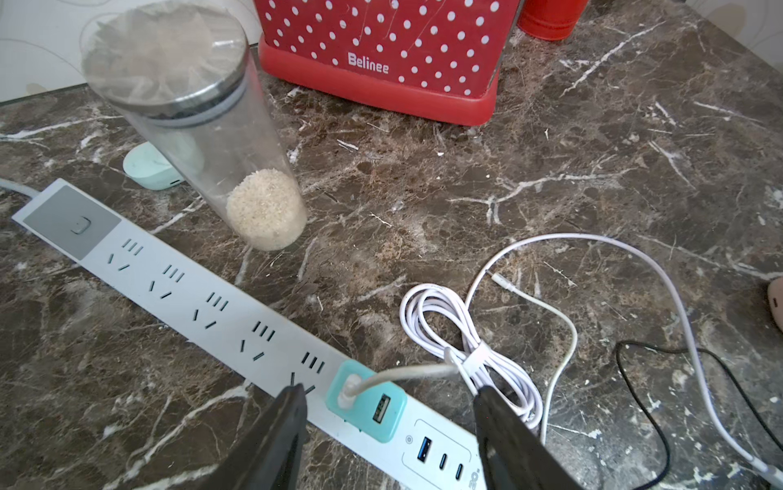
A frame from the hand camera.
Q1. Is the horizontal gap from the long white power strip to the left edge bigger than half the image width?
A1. no

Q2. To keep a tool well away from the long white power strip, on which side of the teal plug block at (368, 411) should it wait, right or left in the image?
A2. right

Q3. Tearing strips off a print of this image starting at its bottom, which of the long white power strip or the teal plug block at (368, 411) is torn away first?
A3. the teal plug block

